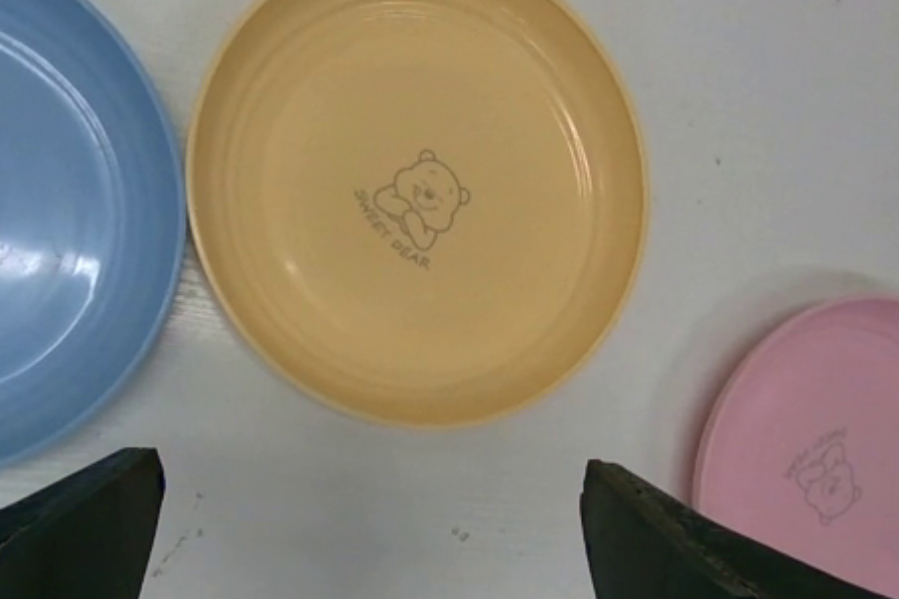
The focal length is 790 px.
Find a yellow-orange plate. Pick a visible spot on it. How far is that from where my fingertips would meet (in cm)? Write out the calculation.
Where the fingertips would meet: pixel (365, 472), depth ≈ 14.9 cm
Yellow-orange plate: pixel (418, 182), depth ≈ 34.0 cm
Forward = object depth - fingertip depth = 34.0 - 14.9 = 19.1 cm
Right of the fingertips ≈ 1.5 cm
Down from the fingertips ≈ -10.4 cm
Total distance = √(forward² + right² + down²) = √(19.1² + 1.5² + (-10.4)²) = 21.8 cm
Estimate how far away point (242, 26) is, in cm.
29.4
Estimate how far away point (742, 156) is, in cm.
38.8
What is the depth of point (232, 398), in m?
0.326
